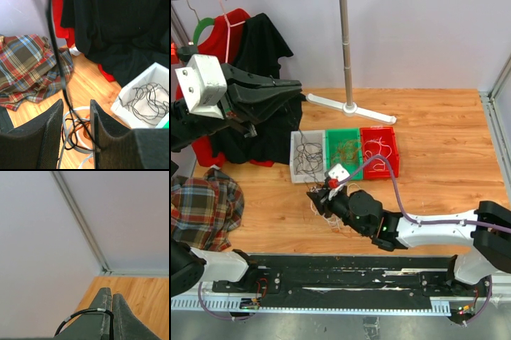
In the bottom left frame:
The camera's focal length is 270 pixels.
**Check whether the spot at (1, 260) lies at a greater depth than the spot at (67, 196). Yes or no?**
no

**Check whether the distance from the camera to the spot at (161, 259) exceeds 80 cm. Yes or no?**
yes

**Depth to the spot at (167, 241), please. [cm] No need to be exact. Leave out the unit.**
99

